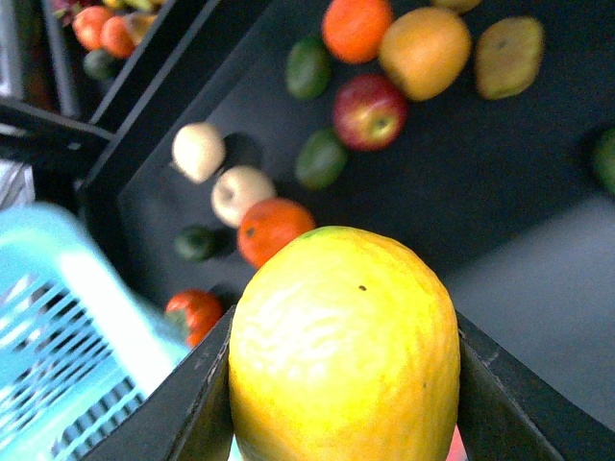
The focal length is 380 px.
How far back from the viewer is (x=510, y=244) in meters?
0.371

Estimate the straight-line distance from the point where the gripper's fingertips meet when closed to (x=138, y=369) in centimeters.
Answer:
11.6

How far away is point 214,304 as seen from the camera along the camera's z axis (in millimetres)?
589

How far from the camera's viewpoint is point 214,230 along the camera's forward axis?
64.2 cm

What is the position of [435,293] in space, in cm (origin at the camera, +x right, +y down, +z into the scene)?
(2.7, 1.2, 8.0)

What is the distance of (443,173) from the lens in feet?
1.373

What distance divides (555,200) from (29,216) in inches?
15.91

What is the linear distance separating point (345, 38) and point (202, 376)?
475mm

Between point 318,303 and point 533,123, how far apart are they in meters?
0.389

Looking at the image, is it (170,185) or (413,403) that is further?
(170,185)

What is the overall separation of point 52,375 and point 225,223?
0.349 m

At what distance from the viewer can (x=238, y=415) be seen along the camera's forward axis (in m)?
0.078

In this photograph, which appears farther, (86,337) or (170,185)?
(170,185)

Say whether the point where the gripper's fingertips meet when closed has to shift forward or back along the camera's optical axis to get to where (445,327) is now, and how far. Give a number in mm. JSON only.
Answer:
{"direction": "back", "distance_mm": 23}

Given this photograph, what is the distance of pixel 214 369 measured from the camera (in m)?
0.071

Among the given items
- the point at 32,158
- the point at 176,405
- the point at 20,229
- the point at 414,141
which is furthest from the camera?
the point at 32,158

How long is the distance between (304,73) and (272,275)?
489 millimetres

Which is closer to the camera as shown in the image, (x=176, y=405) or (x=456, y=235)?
(x=176, y=405)

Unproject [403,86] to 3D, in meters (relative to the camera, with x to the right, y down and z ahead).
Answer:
(0.104, -0.162, 0.415)

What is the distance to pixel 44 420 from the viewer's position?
346 mm

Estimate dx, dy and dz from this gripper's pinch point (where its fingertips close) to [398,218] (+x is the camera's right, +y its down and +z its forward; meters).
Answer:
(0.097, -0.042, 0.345)

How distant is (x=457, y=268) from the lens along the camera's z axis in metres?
0.398

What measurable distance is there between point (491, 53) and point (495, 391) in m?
0.387

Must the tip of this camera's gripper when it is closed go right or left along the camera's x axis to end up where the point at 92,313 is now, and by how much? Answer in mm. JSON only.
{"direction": "left", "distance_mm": 111}

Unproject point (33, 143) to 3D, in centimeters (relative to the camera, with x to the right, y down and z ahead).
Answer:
(-51.6, -17.3, 71.2)

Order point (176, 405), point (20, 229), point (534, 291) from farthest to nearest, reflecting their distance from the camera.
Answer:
point (534, 291) → point (20, 229) → point (176, 405)

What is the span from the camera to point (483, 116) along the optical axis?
39.9cm
